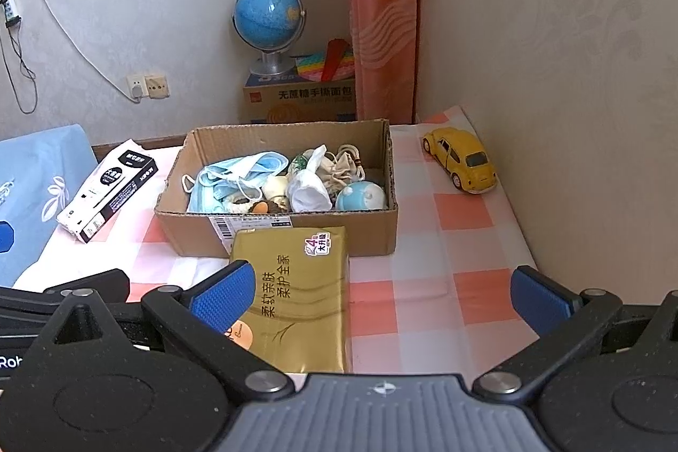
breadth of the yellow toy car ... 52 mm
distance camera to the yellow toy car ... 445 mm
